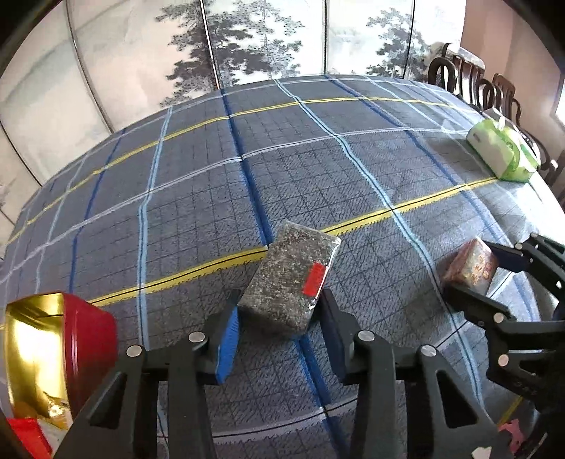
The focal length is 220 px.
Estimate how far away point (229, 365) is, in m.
0.08
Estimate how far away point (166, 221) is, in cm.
16.6
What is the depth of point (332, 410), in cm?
9.0
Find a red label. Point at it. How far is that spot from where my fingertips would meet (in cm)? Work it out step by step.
Where the fingertips would meet: pixel (281, 296), depth: about 13.1 cm
Red label: pixel (314, 279), depth: about 10.8 cm
Ahead = object depth - fingertip depth = 10.8 - 13.1 = -2.3 cm
Right of the fingertips: about 1.7 cm
Down from the fingertips: about -1.5 cm
Distance = sqrt(ahead^2 + right^2 + down^2) = sqrt((-2.3)^2 + 1.7^2 + (-1.5)^2) = 3.2 cm
